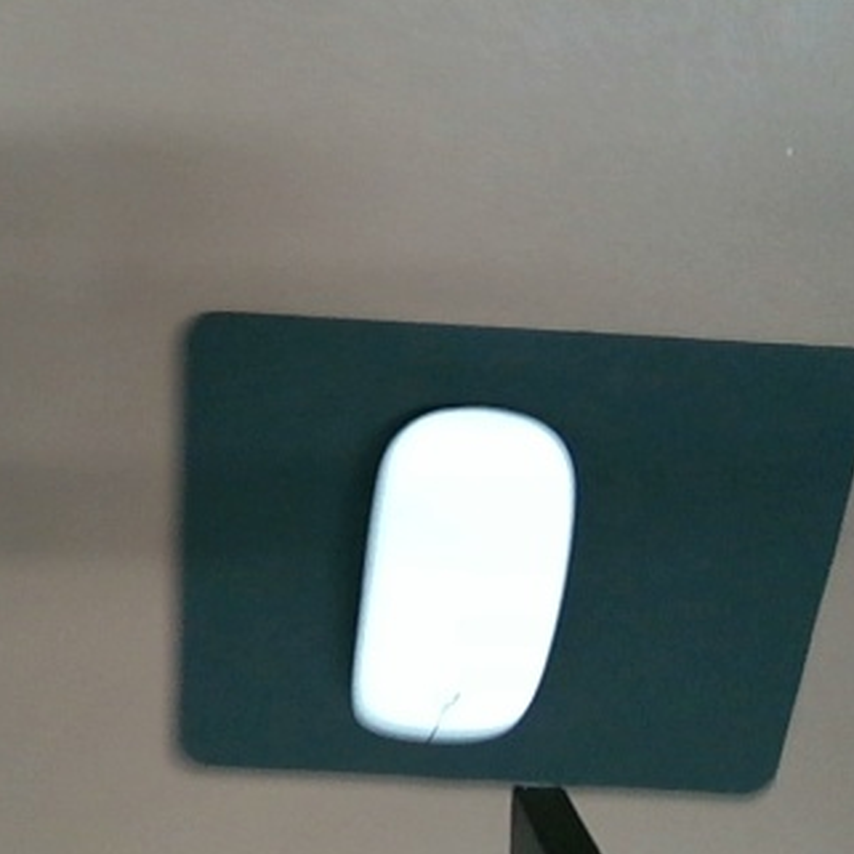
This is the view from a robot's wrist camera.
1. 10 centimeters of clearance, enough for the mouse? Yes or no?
yes
